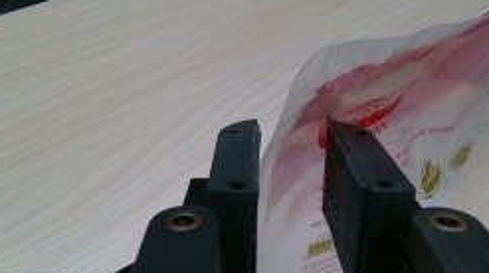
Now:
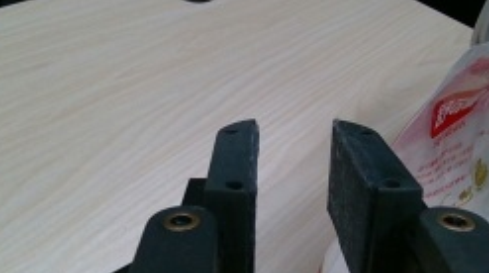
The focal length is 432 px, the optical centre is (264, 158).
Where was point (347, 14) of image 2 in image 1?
out of view
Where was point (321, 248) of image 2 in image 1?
hidden
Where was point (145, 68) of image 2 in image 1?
[211, 51]
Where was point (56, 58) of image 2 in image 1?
[125, 42]
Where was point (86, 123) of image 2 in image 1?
[155, 106]
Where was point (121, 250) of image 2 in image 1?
hidden
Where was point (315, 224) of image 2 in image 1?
hidden
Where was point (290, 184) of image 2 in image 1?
hidden
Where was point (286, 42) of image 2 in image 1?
[352, 25]
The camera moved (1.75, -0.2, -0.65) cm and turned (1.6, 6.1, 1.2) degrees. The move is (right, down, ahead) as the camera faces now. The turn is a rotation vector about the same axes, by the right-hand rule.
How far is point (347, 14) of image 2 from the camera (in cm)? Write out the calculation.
In image 1: out of view, so can't triangulate
Estimated depth ≈ 53.7 cm
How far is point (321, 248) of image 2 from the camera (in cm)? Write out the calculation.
In image 1: hidden, so can't triangulate
Estimated depth ≈ 30.2 cm
